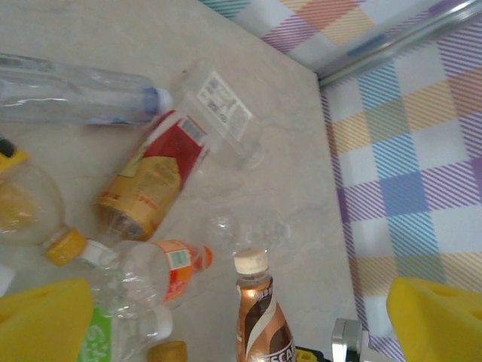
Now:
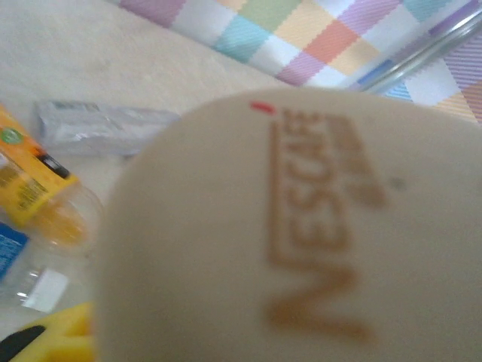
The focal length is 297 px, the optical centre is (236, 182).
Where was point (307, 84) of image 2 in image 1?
[295, 50]
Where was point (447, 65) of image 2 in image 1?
[439, 50]
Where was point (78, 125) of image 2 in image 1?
[29, 89]
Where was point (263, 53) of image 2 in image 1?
[253, 11]
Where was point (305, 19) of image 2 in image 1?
out of view
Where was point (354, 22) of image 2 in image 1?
out of view
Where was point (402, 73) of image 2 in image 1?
[392, 51]
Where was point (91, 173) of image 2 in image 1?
[47, 143]
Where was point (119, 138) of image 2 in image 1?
[81, 106]
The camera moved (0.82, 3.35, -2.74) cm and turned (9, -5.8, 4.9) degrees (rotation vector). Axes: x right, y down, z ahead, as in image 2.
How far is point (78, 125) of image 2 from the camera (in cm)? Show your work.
Match in image 1: (29, 89)
Lens distortion: small
With the camera's turn undone = (29, 89) rotated by (-9, 5.8, -4.9) degrees = (72, 157)
Disparity in y = 157 - 125 = 32 px
Pixels from centre = 157 - 182 = -25 px
Depth = (focal length * move down - pixels from centre * move ahead) / disparity = (297 * 3.35 - (-25) * (-2.74)) / 32 = (994.95 - 68.5) / 32 = 926.45 / 32 = 29.0 cm
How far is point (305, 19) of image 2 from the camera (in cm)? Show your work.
Match in image 1: out of view, so can't triangulate
Depth ~ 54.7 cm
